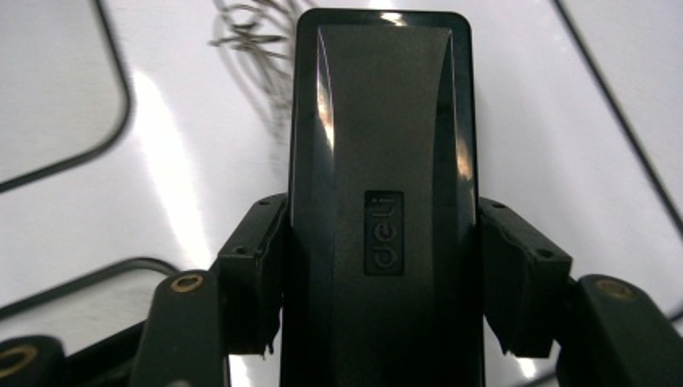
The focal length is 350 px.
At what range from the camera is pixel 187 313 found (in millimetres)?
54

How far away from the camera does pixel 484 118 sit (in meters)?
0.125

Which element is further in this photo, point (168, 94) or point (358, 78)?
point (168, 94)

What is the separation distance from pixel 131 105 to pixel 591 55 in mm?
173

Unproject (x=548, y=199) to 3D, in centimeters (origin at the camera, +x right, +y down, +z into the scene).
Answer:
(7.2, 0.2, 12.1)

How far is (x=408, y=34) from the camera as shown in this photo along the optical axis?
0.278 ft

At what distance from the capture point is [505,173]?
0.122 m

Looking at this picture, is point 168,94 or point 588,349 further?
point 168,94

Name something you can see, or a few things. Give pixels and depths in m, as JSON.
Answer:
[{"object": "black eraser", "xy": [379, 200], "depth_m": 0.080}]

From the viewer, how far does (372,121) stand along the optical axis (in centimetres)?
8.2

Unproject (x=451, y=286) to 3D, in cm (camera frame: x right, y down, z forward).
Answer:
(2.4, 2.0, 7.7)

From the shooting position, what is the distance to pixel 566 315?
62 millimetres

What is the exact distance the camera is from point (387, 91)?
0.273 ft

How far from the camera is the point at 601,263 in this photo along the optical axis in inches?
4.62

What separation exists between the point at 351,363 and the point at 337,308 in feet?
0.039

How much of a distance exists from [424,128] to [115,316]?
0.112 meters

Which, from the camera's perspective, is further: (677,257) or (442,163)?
(677,257)

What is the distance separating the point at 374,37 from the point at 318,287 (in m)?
0.060
